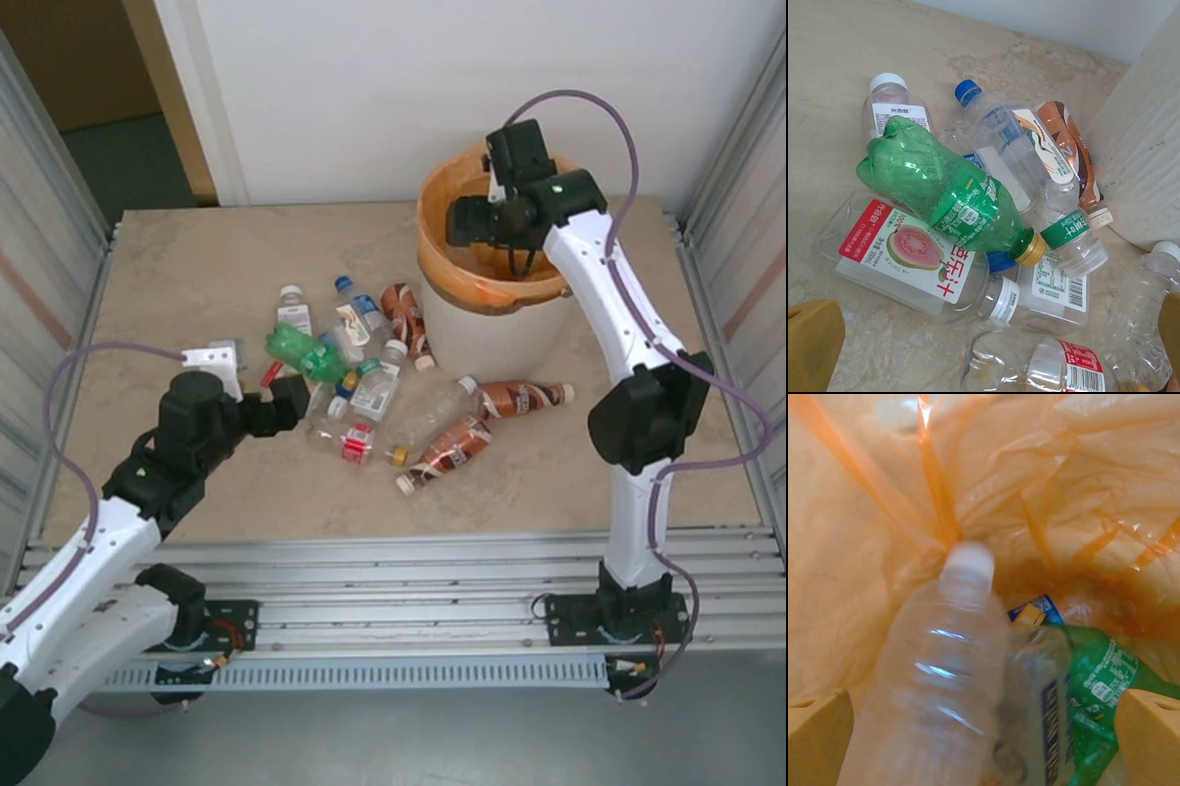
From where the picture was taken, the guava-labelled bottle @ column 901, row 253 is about 23.5 cm away.
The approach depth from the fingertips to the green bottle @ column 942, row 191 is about 13.6 cm.
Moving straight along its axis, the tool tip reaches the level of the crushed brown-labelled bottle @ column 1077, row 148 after 28.8 cm.
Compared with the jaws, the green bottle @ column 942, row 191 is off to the left.
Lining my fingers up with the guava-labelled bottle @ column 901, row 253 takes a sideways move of 7.2 cm left.
